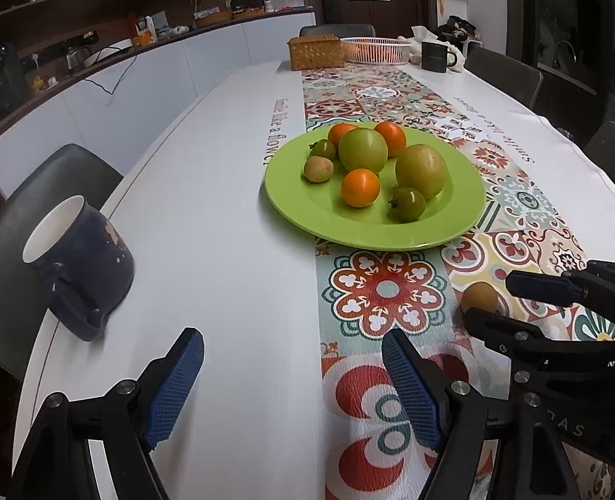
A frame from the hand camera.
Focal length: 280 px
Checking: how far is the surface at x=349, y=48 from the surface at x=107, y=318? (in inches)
around 36.3 inches
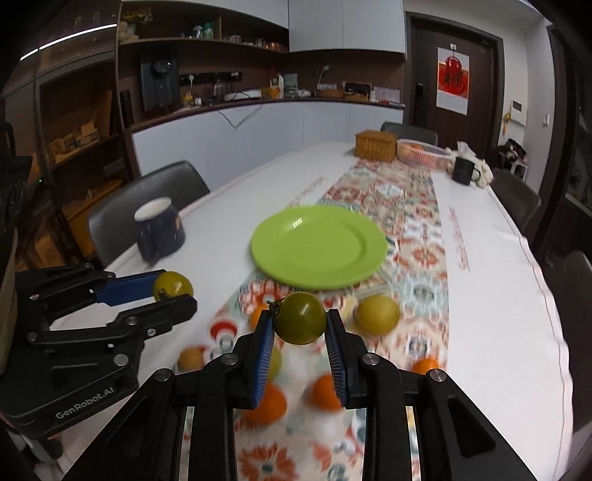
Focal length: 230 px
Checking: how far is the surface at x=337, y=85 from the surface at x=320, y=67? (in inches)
around 10.4 inches
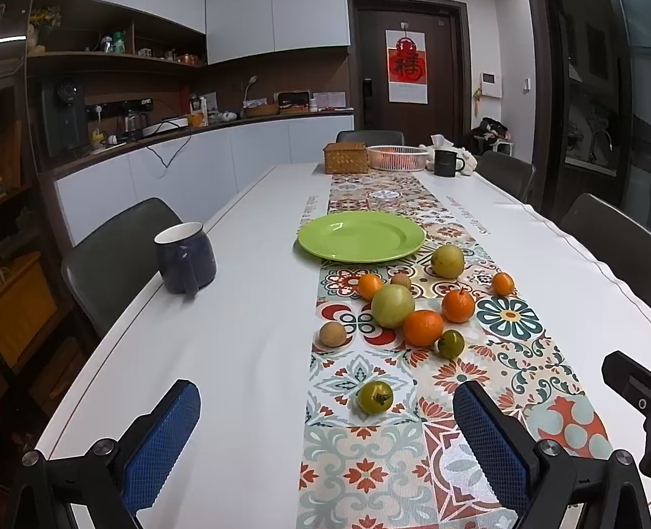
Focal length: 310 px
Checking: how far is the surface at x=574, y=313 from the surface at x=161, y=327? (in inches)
around 22.4 inches
